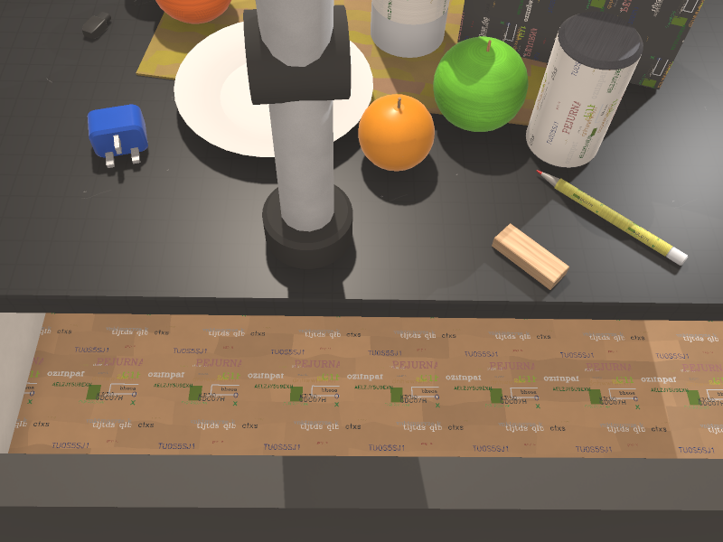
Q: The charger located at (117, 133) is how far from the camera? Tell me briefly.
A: Approximately 0.610m.
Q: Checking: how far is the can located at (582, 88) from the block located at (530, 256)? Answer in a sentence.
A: My estimate is 0.138m.
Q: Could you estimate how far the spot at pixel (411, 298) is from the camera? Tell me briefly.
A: 0.564m.
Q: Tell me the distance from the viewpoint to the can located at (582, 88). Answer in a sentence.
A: I'd say 0.555m.
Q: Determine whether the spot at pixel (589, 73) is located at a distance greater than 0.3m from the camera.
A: Yes.
